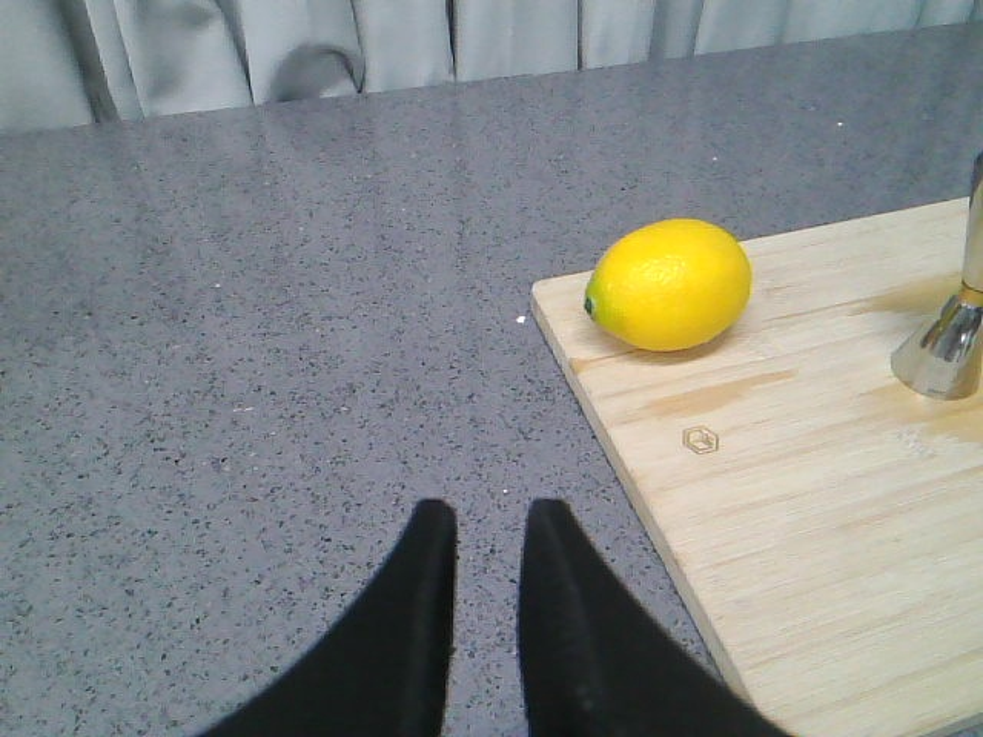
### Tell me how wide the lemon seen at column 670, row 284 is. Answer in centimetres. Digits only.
7.2

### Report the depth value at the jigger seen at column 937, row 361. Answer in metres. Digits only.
0.375

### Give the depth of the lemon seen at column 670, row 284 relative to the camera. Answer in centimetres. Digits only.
36.1

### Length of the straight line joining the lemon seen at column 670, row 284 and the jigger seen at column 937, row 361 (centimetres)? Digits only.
13.9

